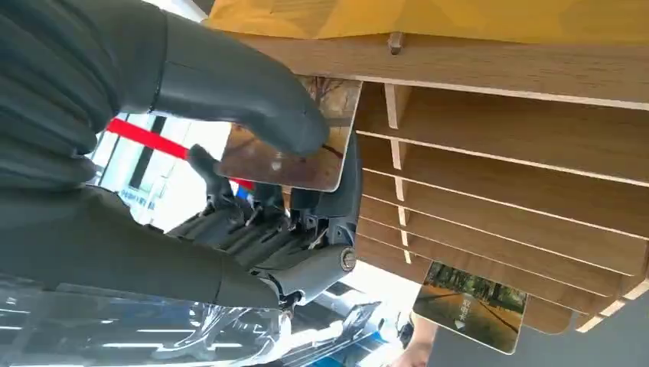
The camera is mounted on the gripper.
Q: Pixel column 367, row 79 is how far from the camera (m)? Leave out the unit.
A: 0.118
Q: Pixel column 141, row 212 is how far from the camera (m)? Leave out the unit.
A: 3.132
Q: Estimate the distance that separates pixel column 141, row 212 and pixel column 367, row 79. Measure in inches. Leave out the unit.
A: 137.8
